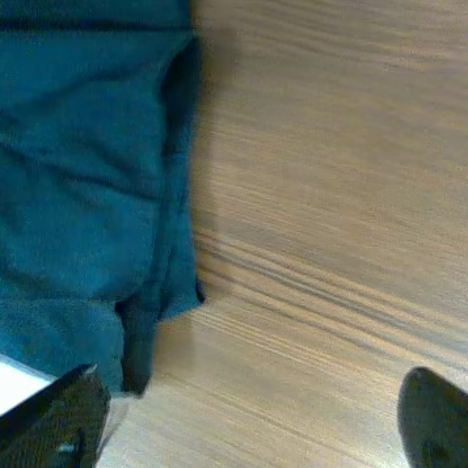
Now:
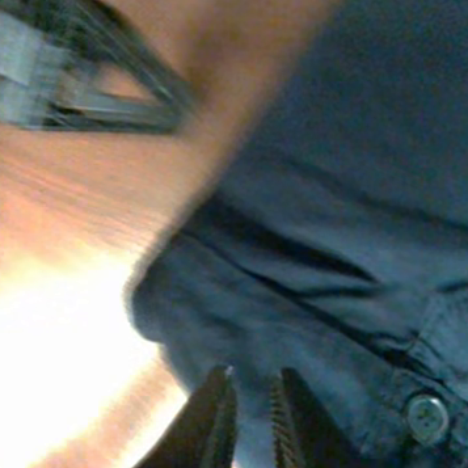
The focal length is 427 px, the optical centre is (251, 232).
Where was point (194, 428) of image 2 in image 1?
on the gripper
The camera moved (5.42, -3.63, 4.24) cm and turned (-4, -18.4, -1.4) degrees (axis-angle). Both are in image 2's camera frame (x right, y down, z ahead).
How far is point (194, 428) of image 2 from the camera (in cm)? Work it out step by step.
Same point in image 1: it moves with the camera, so can't triangulate
Estimated depth ≈ 6.5 cm
